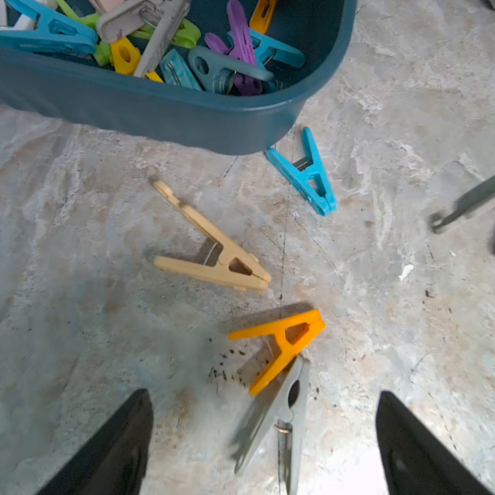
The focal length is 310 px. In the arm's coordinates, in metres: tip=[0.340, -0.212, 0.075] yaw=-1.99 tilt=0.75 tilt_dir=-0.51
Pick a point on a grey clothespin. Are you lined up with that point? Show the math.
Grey clothespin: at (282, 420)
Where the gripper would land if lowered straight down: (253, 364)
Gap right in the image: about 0.014 m
Gap up in the image: about -0.023 m
Image right, in the arm's axes = (cos(yaw), sin(yaw)) = (cos(-1.99), sin(-1.99)) = (-0.407, -0.913)
Image up, in the arm's axes = (-sin(yaw), cos(yaw)) = (0.913, -0.407)
Move = gap right * image right + gap up * image up = 0.014 * (-0.407, -0.913) + (-0.023) * (0.913, -0.407) = (-0.027, -0.003) m
New position = tip + move = (0.340, -0.212) + (-0.027, -0.003) = (0.313, -0.215) m
Distance to move = sqrt((-0.027)^2 + (-0.003)^2) = 0.027 m
Lined up (within 0.02 m)? 0.027 >= 0.02, so no
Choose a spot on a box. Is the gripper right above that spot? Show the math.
Box: at (93, 97)
Where the gripper would land if lowered straight down: (253, 364)
Gap right in the image: about -0.070 m
Gap up in the image: about 0.107 m
Image right, in the arm's axes = (cos(yaw), sin(yaw)) = (cos(-1.99), sin(-1.99)) = (-0.407, -0.913)
Image up, in the arm's axes = (-sin(yaw), cos(yaw)) = (0.913, -0.407)
Move = gap right * image right + gap up * image up = -0.070 * (-0.407, -0.913) + 0.107 * (0.913, -0.407) = (0.126, 0.020) m
New position = tip + move = (0.340, -0.212) + (0.126, 0.020) = (0.466, -0.192) m
Distance to move = sqrt(0.126^2 + 0.020^2) = 0.128 m
Lined up (within 0.02 m)? 0.128 >= 0.02, so no
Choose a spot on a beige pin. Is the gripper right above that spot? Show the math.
Beige pin: at (230, 256)
Where the gripper would land if lowered straight down: (253, 364)
Gap right in the image: about -0.012 m
Gap up in the image: about 0.049 m
Image right, in the arm's axes = (cos(yaw), sin(yaw)) = (cos(-1.99), sin(-1.99)) = (-0.407, -0.913)
Image up, in the arm's axes = (-sin(yaw), cos(yaw)) = (0.913, -0.407)
Move = gap right * image right + gap up * image up = -0.012 * (-0.407, -0.913) + 0.049 * (0.913, -0.407) = (0.050, -0.009) m
New position = tip + move = (0.340, -0.212) + (0.050, -0.009) = (0.390, -0.221) m
Distance to move = sqrt(0.050^2 + (-0.009)^2) = 0.051 m
Lined up (within 0.02 m)? 0.051 >= 0.02, so no
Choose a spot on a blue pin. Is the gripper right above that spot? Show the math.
Blue pin: at (308, 174)
Where the gripper would land if lowered straight down: (253, 364)
Gap right in the image: about 0.029 m
Gap up in the image: about 0.094 m
Image right, in the arm's axes = (cos(yaw), sin(yaw)) = (cos(-1.99), sin(-1.99)) = (-0.407, -0.913)
Image up, in the arm's axes = (-sin(yaw), cos(yaw)) = (0.913, -0.407)
Move = gap right * image right + gap up * image up = 0.029 * (-0.407, -0.913) + 0.094 * (0.913, -0.407) = (0.074, -0.065) m
New position = tip + move = (0.340, -0.212) + (0.074, -0.065) = (0.414, -0.277) m
Distance to move = sqrt(0.074^2 + (-0.065)^2) = 0.098 m
Lined up (within 0.02 m)? 0.098 >= 0.02, so no
